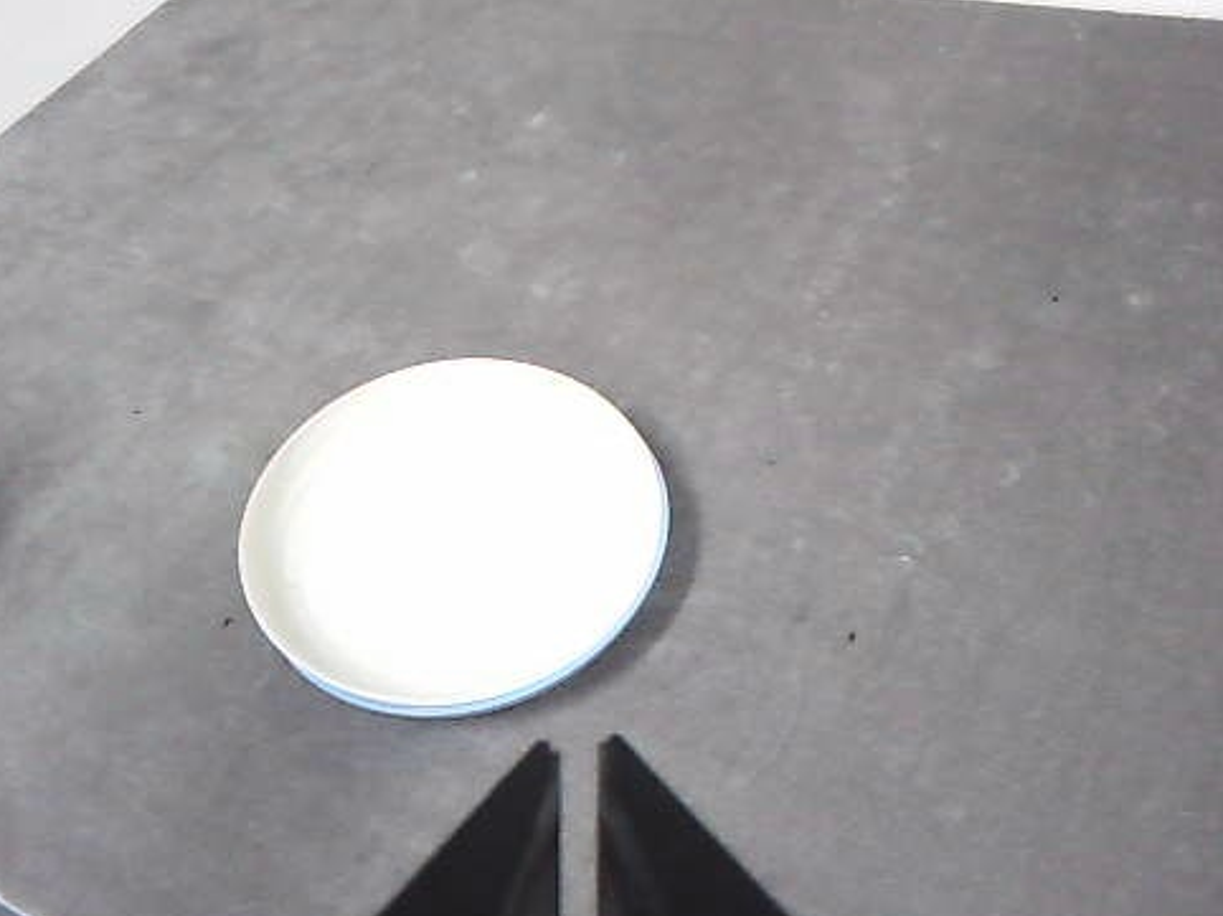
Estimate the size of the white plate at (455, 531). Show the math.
True span: about 19.7 cm
Edges: (265, 631), (642, 443)
Apparent span = sqrt((642 - 265)^2 + (631 - 443)^2) = 421 px
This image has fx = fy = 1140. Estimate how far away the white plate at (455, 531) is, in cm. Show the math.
Distance from the camera = focal length * true span / apparent span = 1140 * 19.7 / 421 = 53.3 cm
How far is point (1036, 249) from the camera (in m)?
0.632
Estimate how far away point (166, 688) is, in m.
0.546
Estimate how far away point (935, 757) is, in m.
0.460
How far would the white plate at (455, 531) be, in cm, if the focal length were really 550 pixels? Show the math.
Distance from the camera = focal length * true span / apparent span = 550 * 19.7 / 421 = 25.7 cm
